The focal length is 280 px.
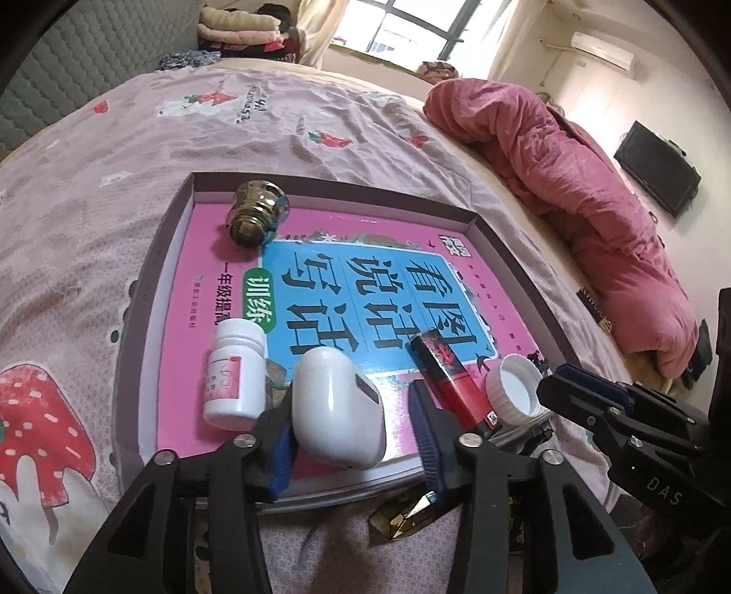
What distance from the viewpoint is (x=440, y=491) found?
6.2cm

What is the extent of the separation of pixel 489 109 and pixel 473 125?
91mm

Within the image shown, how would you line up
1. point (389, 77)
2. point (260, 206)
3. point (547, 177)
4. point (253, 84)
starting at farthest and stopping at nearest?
point (389, 77)
point (547, 177)
point (253, 84)
point (260, 206)

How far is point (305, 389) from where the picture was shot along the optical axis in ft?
0.294

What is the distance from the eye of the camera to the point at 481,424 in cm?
14.4

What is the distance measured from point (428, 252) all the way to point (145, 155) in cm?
33.5

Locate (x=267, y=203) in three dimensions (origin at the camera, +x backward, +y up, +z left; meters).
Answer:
(-0.167, 0.072, 0.061)

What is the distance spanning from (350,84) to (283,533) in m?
1.434

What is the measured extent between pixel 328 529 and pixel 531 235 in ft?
1.965

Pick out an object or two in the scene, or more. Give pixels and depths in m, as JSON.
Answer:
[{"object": "white case", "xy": [336, 407], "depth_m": 0.087}]

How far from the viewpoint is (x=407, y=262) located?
9.26 inches

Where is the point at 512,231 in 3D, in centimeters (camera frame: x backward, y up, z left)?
(-37.6, 12.7, -23.3)

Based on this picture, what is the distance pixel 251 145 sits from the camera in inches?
11.19

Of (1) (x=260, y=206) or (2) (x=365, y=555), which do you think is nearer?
(2) (x=365, y=555)

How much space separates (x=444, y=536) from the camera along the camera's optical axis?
117 mm

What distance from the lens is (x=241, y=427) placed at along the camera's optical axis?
0.104 m

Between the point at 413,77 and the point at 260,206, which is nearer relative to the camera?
the point at 260,206

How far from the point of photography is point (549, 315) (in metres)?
0.221
